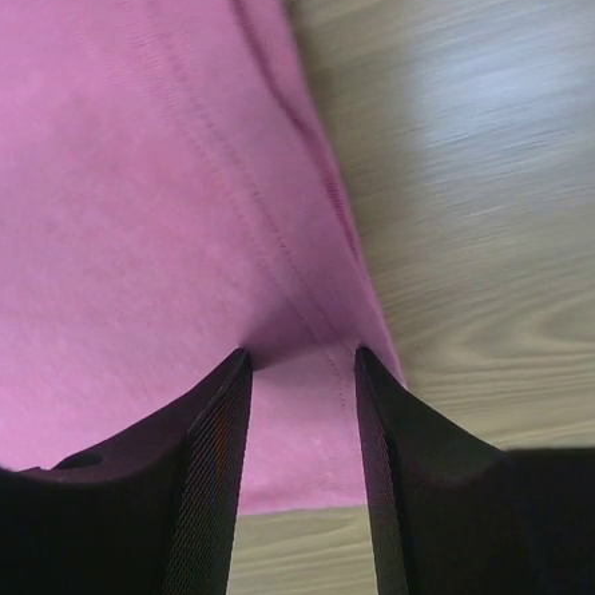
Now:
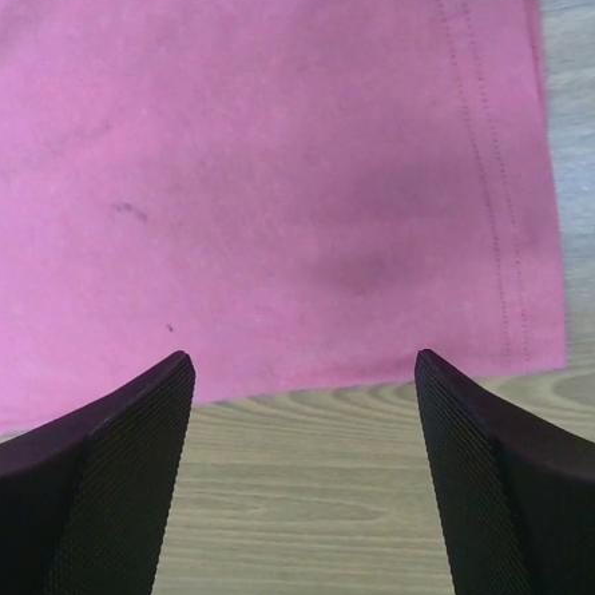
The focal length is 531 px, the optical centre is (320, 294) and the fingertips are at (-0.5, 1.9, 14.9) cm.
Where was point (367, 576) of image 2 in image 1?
[344, 587]
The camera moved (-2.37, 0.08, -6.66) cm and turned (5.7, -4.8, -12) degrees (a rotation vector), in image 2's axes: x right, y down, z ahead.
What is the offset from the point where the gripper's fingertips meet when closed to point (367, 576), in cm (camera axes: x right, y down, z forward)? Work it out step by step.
Same point in image 1: (344, 587)
Lens distortion: small
Corrected for the turn = (344, 587) rotated by (-5.7, 4.8, 12) degrees = (320, 664)
Parallax in y = 664 - 576 = 88 px
Pixels from centre = 664 - 294 = 370 px
Depth = (focal length · move down - pixels from centre · move ahead) / parallax = (531 · 0.08 - 370 · (-6.66)) / 88 = (42.48 - (-2464.2)) / 88 = 2506.68 / 88 = 28.5 cm
Right of the camera ≈ 2.5 cm
Down from the camera ≈ 15.4 cm
From the fingertips = (right, down, depth) - fingertips = (2.5, 15.4, 28.5) - (-0.5, 1.9, 14.9) = (3.0, 13.5, 13.6) cm
Between the fingers? no
